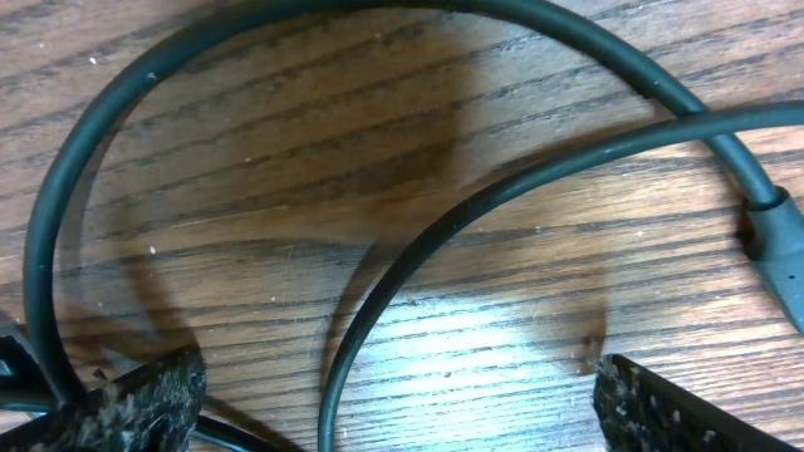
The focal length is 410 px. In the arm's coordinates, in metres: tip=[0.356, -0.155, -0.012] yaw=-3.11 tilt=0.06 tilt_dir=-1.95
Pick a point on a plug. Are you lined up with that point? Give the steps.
Plug: at (774, 244)
Where the gripper would land: (398, 365)
Offset right in the picture: about 0.072 m
Offset up in the picture: about 0.036 m
Picture right, in the arm's axes = (cos(yaw), sin(yaw)) = (cos(-3.11), sin(-3.11)) = (-1.000, -0.032)
Picture up, in the arm's axes = (-sin(yaw), cos(yaw)) = (0.032, -1.000)
Move = offset right * picture right + offset up * picture up = 0.072 * (-1.000, -0.032) + 0.036 * (0.032, -1.000) = (-0.071, -0.038) m
New position = tip + move = (0.356, -0.155) + (-0.071, -0.038) = (0.285, -0.193) m
Distance to move = sqrt((-0.071)^2 + (-0.038)^2) = 0.081 m
Lined up (within 0.02 m)? 0.081 >= 0.02, so no
